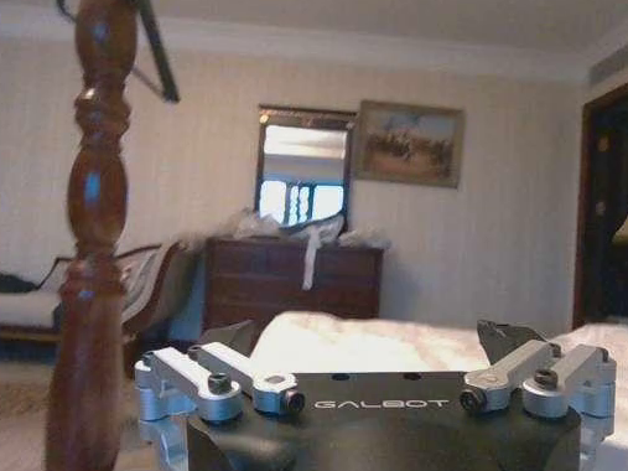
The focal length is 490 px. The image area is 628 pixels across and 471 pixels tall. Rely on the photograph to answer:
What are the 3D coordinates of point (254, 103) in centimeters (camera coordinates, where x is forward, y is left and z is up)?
(376.4, 45.5, 102.0)

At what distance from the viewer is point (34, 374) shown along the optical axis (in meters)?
2.95

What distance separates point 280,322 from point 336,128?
7.757ft

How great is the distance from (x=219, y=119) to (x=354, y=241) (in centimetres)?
143.9

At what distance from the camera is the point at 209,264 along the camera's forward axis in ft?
10.74

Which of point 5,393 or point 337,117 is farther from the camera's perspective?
point 337,117

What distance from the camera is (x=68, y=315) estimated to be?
0.68m

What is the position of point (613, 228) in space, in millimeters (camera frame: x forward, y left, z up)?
(3535, -2255, 50)

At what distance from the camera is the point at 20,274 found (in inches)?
148.53

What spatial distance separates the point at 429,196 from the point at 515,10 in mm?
1422

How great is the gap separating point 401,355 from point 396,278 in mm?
2457

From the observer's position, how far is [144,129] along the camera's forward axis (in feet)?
12.40

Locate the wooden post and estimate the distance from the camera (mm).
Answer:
(89, 237), 698 mm

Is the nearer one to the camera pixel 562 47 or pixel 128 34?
pixel 128 34

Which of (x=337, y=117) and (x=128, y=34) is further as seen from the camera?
(x=337, y=117)

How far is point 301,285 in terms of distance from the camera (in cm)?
326.1

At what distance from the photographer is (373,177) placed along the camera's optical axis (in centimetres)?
374.6

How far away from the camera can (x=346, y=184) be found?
371.9 centimetres
